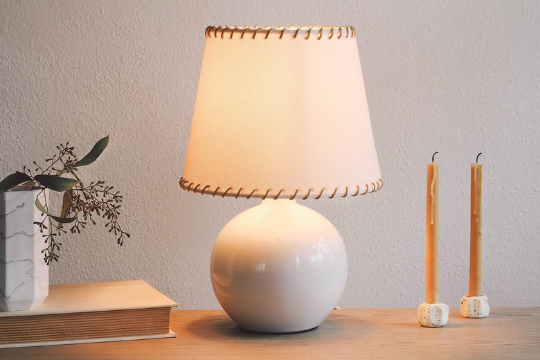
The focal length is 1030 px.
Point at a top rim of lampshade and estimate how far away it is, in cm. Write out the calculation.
Location: (282, 30)
Endpoints: (204, 32), (355, 32)
Size in the image = 355 - 204 = 151 px
Actual size ≈ 19.4 cm
Depth = focal length · actual size / size in the image = 1030 · 19.4 / 151 = 132.3 cm
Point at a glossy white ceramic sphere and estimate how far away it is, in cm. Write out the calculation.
Location: (278, 267)
Endpoints: (212, 280), (346, 255)
Size in the image = √((346 - 212)² + (280 - 255)²) = 136 px
Actual size ≈ 18.3 cm
Depth = focal length · actual size / size in the image = 1030 · 18.3 / 136 = 138.6 cm
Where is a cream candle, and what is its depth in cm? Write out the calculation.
Location: (433, 233)
Endpoints: (431, 302), (437, 151)
Size in the image = √((437 - 431)² + (302 - 151)²) = 151 px
Actual size ≈ 21.4 cm
Depth = focal length · actual size / size in the image = 1030 · 21.4 / 151 = 146.0 cm
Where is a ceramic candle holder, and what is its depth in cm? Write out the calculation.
Location: (433, 314)
Endpoints: (417, 313), (447, 315)
Size in the image = √((447 - 417)² + (315 - 313)²) = 30 px
Actual size ≈ 4.3 cm
Depth = focal length · actual size / size in the image = 1030 · 4.3 / 30 = 147.6 cm
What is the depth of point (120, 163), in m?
1.67
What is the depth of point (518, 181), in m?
1.73
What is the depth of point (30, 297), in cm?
137.5
